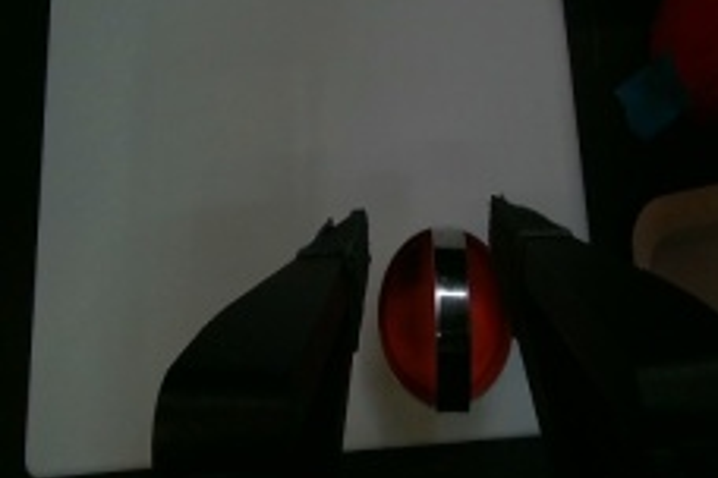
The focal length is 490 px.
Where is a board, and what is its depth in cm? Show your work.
Pixel: (253, 51)
Endpoints: (45, 122), (574, 122)
Span in the image = 574 - 45 = 529 px
Physical span ~ 25.3 cm
Depth = focal length * physical span / span in the image = 490 * 25.3 / 529 = 23.4 cm
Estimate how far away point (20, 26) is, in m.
0.25
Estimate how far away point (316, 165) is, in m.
0.23
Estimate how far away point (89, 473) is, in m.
0.21
